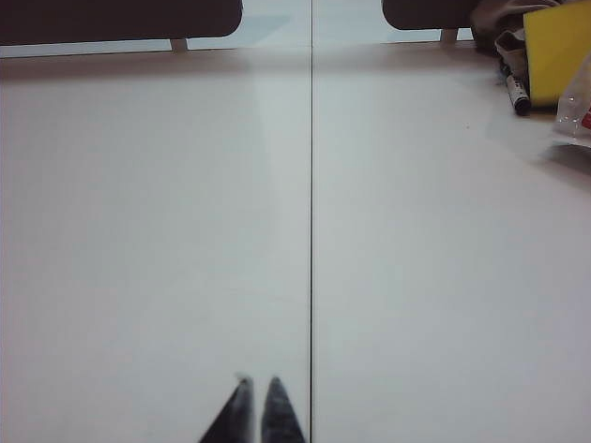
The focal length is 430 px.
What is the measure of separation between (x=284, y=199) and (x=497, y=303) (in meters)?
0.171

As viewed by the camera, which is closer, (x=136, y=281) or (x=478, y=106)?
(x=136, y=281)

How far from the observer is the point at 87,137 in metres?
0.443

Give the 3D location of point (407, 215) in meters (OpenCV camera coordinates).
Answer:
(0.084, -0.004, 0.317)

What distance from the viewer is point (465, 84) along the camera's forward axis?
0.506 meters

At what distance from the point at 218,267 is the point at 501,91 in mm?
395

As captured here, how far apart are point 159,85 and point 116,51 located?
184 millimetres

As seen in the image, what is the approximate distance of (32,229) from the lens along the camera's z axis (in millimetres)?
326

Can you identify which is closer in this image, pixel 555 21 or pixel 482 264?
pixel 482 264

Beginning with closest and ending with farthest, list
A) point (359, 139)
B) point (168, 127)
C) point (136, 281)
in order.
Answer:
point (136, 281) < point (359, 139) < point (168, 127)

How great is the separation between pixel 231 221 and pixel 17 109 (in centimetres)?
36.2

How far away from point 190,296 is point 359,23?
630mm

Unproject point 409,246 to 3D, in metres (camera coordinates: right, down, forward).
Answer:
(0.078, 0.017, 0.291)

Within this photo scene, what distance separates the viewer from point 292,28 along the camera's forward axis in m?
0.728

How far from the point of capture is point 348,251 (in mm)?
290

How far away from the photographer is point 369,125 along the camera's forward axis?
1.432 ft

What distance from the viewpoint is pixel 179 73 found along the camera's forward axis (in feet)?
1.906

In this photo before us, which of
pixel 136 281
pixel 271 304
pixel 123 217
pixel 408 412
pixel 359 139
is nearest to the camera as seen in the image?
pixel 408 412

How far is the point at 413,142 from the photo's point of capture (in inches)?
15.85

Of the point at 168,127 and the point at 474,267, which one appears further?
the point at 168,127

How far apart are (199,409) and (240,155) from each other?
244 mm

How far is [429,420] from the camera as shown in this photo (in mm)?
198

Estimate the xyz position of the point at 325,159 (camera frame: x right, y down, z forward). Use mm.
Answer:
(27, -56, 386)
